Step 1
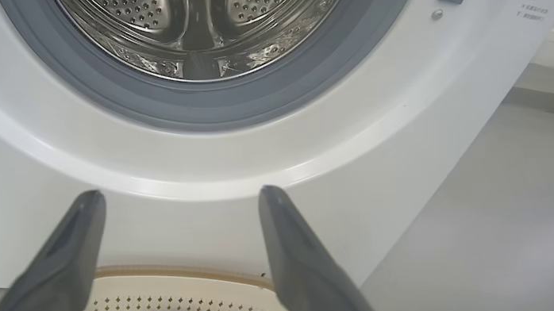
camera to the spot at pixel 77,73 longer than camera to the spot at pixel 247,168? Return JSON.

{"value": false}

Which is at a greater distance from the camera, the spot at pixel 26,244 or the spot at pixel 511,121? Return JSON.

{"value": "spot at pixel 511,121"}

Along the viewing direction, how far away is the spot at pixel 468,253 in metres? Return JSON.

{"value_m": 0.811}

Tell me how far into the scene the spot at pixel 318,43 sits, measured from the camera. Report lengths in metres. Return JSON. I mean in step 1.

{"value_m": 0.360}

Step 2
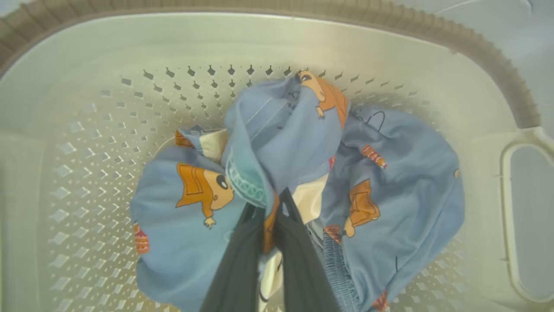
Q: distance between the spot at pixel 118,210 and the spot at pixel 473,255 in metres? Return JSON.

{"value_m": 0.256}

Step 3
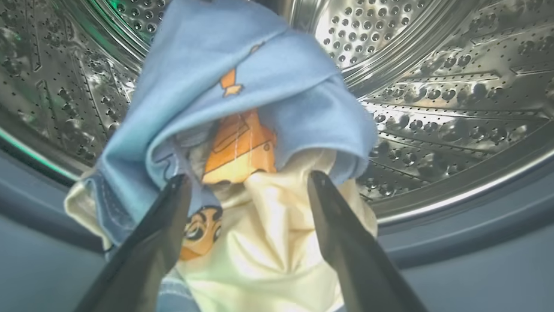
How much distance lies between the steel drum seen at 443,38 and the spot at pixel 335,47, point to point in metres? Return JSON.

{"value_m": 0.118}

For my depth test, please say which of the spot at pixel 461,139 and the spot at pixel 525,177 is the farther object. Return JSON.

{"value": "spot at pixel 461,139"}

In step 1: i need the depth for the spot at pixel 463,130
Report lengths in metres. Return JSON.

{"value_m": 0.426}

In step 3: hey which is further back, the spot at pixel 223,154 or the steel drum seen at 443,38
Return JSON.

{"value": "steel drum seen at 443,38"}

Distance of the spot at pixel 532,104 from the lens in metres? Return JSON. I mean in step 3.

{"value_m": 0.259}

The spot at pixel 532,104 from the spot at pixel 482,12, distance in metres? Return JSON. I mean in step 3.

{"value_m": 0.112}

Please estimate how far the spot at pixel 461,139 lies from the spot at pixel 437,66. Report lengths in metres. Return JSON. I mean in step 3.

{"value_m": 0.094}

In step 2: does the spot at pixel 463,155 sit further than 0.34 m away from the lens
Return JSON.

{"value": false}

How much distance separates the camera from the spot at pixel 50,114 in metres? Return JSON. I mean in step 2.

{"value_m": 0.090}

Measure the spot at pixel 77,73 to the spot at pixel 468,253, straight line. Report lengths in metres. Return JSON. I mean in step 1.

{"value_m": 0.761}

